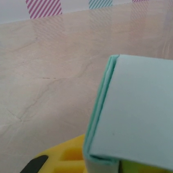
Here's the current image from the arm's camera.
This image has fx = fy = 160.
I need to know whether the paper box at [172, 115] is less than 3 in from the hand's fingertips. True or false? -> true
